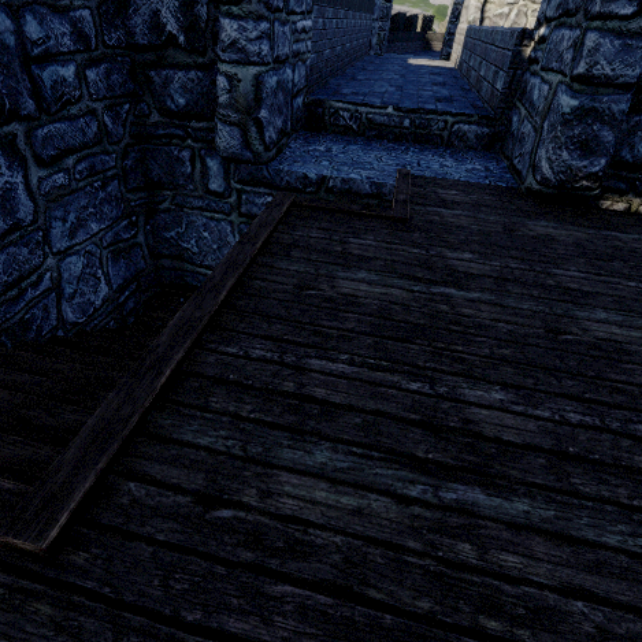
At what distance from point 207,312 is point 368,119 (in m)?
4.93

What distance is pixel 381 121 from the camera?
6148 mm

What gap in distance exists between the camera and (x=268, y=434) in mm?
1834

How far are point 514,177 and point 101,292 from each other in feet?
16.4

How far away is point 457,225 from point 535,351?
1.70 m

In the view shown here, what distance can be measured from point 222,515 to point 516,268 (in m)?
2.68

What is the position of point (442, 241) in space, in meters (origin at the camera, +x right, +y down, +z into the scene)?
(0.97, -0.65, 3.55)

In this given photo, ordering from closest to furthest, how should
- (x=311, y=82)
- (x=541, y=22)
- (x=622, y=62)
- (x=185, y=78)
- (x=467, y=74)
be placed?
(x=622, y=62) → (x=185, y=78) → (x=541, y=22) → (x=311, y=82) → (x=467, y=74)

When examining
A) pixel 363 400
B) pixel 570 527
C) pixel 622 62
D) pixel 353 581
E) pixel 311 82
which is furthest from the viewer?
pixel 311 82

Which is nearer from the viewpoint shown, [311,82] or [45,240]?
[45,240]

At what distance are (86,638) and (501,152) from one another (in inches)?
255

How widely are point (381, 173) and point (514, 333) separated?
9.97 ft

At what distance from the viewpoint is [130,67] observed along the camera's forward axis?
439cm

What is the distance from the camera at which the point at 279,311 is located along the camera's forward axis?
2554 millimetres

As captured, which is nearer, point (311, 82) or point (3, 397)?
point (3, 397)

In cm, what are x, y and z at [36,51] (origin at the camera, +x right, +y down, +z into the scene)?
(-234, -221, 332)

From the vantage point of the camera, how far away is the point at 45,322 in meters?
4.10

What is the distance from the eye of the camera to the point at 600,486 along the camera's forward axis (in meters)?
1.81

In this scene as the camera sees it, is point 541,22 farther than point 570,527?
Yes

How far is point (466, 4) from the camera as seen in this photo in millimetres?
13685

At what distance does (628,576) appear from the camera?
60.4 inches

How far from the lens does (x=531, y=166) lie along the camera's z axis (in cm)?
457

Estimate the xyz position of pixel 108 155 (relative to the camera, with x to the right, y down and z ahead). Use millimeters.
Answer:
(-2302, -1796, 4502)
